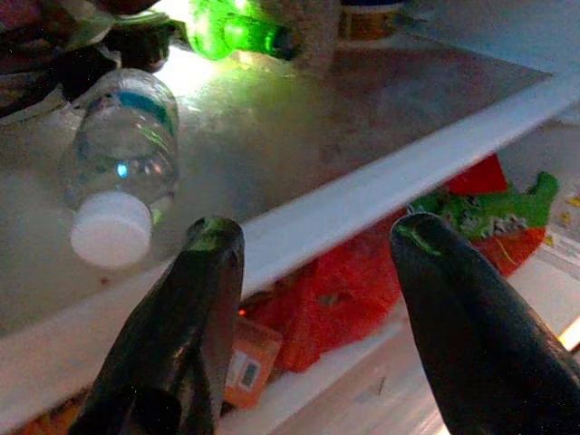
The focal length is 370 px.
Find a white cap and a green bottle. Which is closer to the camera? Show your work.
White cap: pixel (111, 228), depth ≈ 15.1 cm
Green bottle: pixel (220, 31), depth ≈ 36.3 cm
Depths: 15.1 < 36.3
Closer: white cap
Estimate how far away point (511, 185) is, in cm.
38.6
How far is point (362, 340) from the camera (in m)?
0.369
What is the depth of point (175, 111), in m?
0.238
